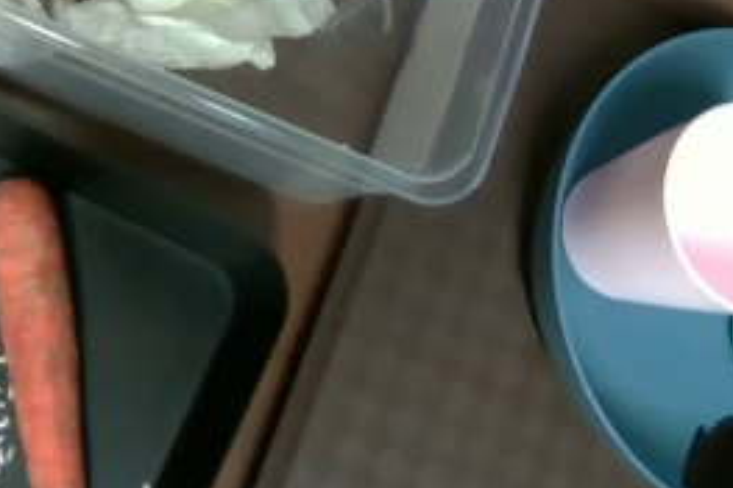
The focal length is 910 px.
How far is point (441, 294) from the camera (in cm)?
37.1
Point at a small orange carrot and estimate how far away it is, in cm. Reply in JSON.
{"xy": [20, 232], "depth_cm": 30.9}
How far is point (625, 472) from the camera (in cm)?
37.7
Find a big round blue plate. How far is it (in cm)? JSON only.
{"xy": [647, 358], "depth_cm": 38.8}
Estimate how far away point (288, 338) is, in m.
0.352
